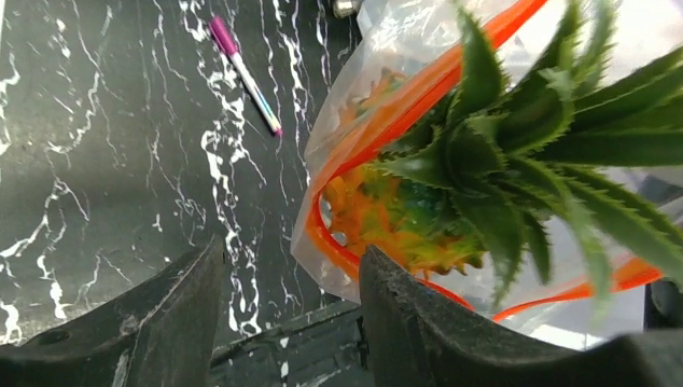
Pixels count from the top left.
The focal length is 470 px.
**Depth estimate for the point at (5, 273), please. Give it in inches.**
The camera is 12.5 inches from the point at (5, 273).

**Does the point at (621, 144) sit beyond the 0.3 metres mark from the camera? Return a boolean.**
False

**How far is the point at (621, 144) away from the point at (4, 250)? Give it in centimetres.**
Best guess: 37.7 centimetres.

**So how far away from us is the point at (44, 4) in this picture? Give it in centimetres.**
Maybe 34.7 centimetres.

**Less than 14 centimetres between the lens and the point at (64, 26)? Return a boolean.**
False

